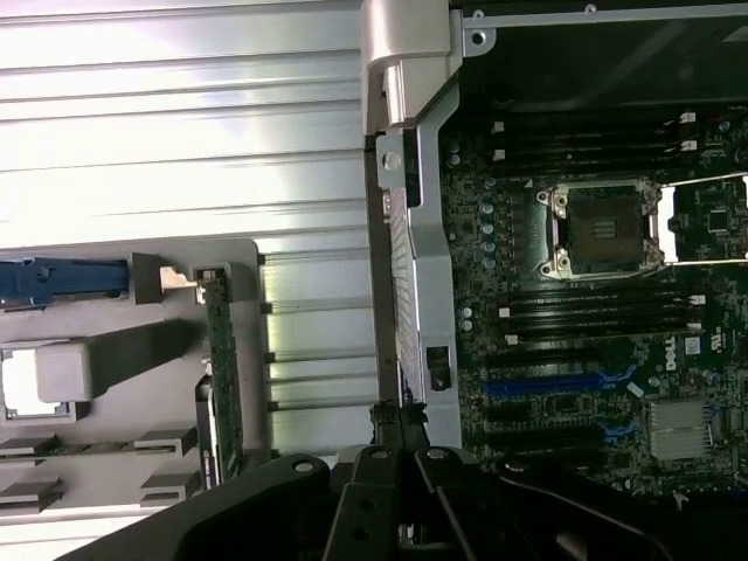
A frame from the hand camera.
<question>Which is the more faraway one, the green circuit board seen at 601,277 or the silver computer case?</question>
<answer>The green circuit board is the more distant one.</answer>
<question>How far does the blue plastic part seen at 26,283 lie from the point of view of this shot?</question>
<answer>Somewhere near 0.226 m.</answer>
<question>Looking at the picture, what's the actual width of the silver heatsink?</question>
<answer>Around 0.045 m, I'd say.</answer>
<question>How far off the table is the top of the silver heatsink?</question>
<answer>Its top is 0.022 m up.</answer>
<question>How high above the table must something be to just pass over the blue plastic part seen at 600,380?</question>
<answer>It reaches 0.029 m.</answer>
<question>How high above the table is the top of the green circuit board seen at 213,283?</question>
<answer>Its top is 0.075 m up.</answer>
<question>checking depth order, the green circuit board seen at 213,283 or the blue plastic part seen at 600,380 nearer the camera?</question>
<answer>It looks like the green circuit board is nearer.</answer>
